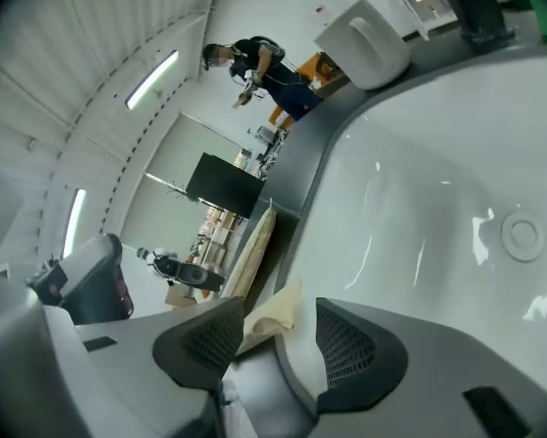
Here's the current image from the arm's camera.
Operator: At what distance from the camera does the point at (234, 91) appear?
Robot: 3.176 meters.
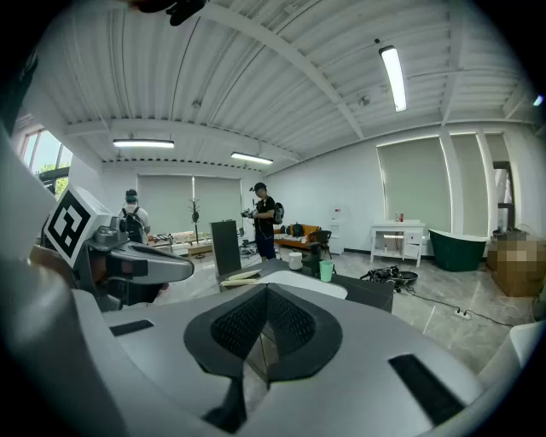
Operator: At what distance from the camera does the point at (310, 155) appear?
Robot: 3.406 meters.
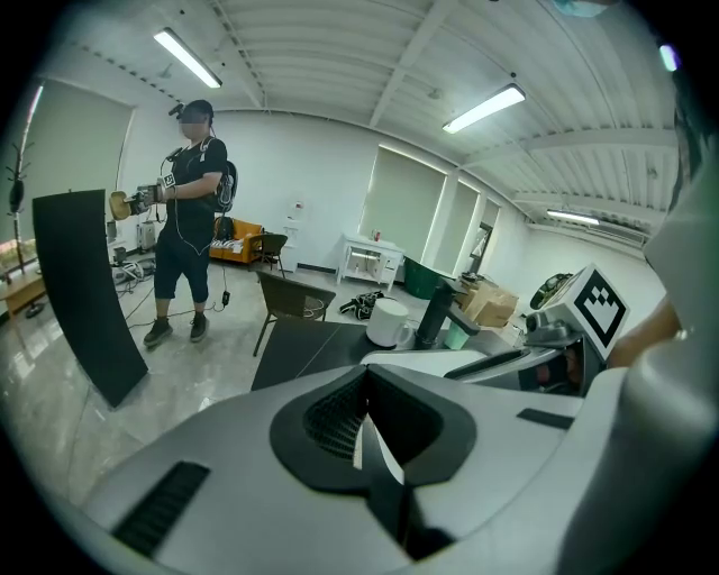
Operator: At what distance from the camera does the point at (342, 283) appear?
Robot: 2.813 meters.
